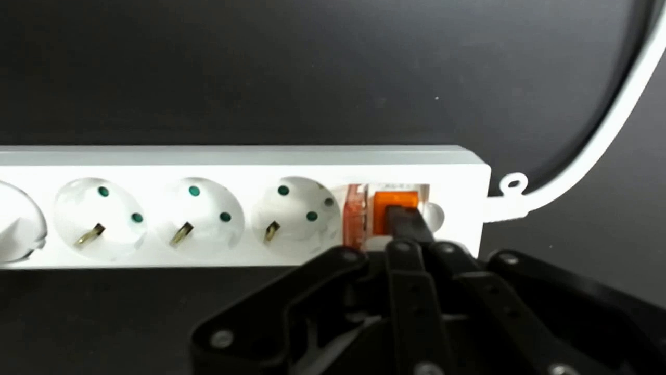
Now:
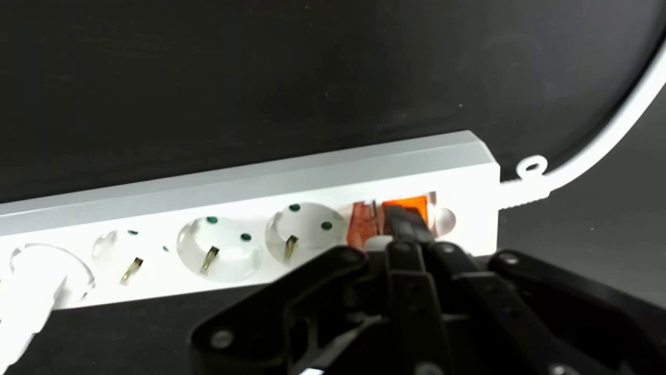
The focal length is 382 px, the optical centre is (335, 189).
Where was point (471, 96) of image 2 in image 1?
[463, 111]
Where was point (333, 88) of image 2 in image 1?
[339, 82]
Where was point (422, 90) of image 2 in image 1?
[420, 97]
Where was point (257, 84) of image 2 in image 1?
[267, 65]
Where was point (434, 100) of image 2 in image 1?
[429, 109]
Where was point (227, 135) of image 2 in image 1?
[226, 111]
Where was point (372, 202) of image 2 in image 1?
[365, 190]
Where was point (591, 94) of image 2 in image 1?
[567, 126]
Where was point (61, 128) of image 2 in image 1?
[52, 75]
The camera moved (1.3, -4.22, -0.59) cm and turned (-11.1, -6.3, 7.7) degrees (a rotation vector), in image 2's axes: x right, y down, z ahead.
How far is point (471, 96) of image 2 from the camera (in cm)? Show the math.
Same point in image 1: (463, 111)
Lens distortion: small
With the camera's turn undone = (463, 111) rotated by (11.1, 6.3, -7.7) degrees = (504, 2)
Shift in y = 2 - 96 = -94 px
Pixels from centre = 2 - 189 = -187 px
Depth = (focal length * move down - pixels from centre * move ahead) / shift = (382 * (-4.22) - (-187) * (-0.59)) / (-94) = (-1612.04 - 110.33) / (-94) = -1722.37 / (-94) = 18.3 cm
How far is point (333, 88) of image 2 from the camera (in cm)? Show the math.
Same point in image 1: (339, 82)
Lens distortion: small
With the camera's turn undone = (339, 82) rotated by (11.1, 6.3, -7.7) degrees = (362, -7)
Shift in y = -7 - 88 = -95 px
Pixels from centre = -7 - 189 = -196 px
Depth = (focal length * move down - pixels from centre * move ahead) / shift = (382 * (-4.22) - (-196) * (-0.59)) / (-95) = (-1612.04 - 115.64) / (-95) = -1727.68 / (-95) = 18.2 cm
